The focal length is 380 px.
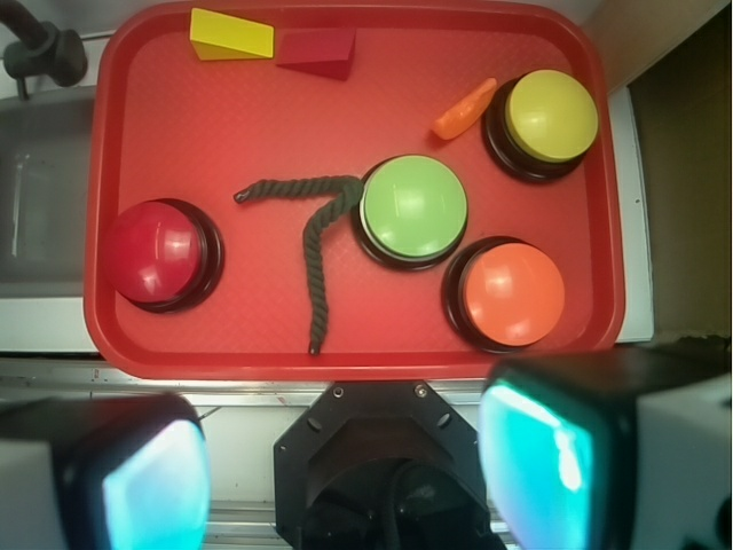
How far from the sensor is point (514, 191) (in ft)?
0.972

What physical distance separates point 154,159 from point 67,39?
12.2 centimetres

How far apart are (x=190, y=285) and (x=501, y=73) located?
29.8 cm

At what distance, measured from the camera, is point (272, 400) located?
28.1 centimetres

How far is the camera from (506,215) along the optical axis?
295 millimetres

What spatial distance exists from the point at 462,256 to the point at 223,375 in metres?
0.194

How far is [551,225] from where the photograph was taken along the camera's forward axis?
0.295 meters

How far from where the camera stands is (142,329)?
283 millimetres

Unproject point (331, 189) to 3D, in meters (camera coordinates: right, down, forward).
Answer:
(-0.013, -0.069, 0.286)

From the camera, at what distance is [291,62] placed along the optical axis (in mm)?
291

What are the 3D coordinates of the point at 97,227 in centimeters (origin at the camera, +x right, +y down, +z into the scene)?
(-18.6, -3.9, 27.1)

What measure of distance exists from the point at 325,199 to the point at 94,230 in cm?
17.4

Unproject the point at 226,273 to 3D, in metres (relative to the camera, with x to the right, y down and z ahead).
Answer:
(-0.093, -0.006, 0.287)

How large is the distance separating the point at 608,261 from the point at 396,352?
0.590ft

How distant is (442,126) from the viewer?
0.279m

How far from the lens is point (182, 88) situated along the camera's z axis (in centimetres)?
29.7

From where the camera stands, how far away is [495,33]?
30.5 centimetres

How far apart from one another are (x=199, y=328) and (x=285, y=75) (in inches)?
8.35
